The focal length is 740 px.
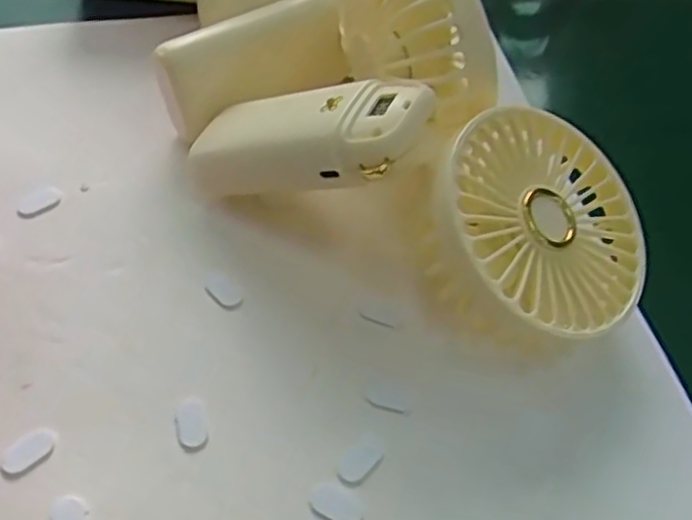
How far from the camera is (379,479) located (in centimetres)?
24.6

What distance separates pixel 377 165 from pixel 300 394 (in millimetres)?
86

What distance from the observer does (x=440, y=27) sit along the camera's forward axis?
0.276 m

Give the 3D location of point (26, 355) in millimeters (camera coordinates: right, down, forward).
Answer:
(-116, 35, 269)

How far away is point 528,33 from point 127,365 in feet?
1.413

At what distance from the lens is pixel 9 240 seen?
299 millimetres

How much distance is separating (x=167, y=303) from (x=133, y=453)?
6.1 cm

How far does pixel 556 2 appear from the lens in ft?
1.779

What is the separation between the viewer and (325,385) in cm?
26.7

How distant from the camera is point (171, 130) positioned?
0.342 metres

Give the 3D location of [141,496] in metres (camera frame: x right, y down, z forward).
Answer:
(-0.066, 0.077, 0.240)

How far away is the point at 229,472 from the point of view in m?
0.246

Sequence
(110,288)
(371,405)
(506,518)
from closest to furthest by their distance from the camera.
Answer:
(506,518) < (371,405) < (110,288)

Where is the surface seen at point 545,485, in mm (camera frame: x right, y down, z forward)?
(66, 75, 246)

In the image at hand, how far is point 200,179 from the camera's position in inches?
12.46

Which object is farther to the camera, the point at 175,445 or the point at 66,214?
the point at 66,214

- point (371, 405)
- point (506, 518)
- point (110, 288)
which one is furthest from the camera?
point (110, 288)

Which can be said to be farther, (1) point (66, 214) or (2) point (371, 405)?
(1) point (66, 214)

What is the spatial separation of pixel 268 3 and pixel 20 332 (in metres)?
0.183

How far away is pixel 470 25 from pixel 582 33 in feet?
1.268

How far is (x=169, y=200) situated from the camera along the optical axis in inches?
12.55

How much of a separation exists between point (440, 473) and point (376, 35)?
0.168 m

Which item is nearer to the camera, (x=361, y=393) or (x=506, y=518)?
(x=506, y=518)
